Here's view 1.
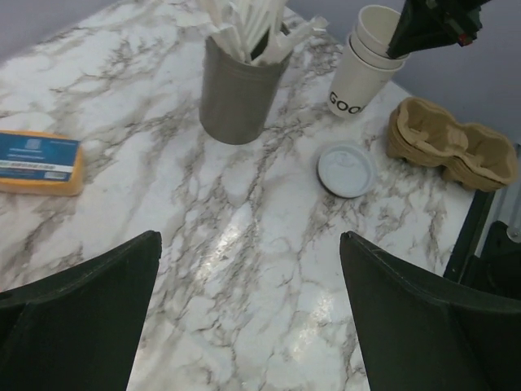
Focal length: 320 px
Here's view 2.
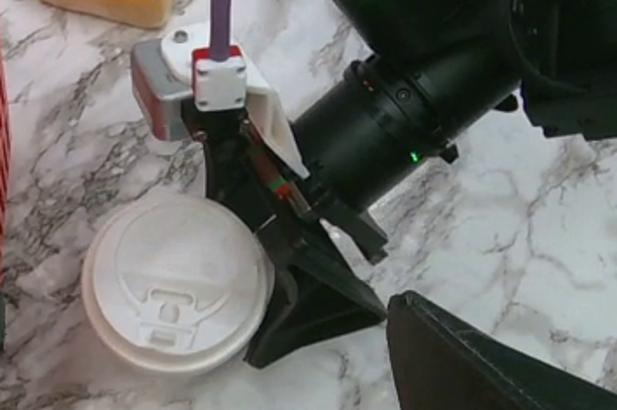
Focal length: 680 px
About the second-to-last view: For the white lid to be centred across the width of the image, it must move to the left.
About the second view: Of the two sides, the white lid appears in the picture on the left.
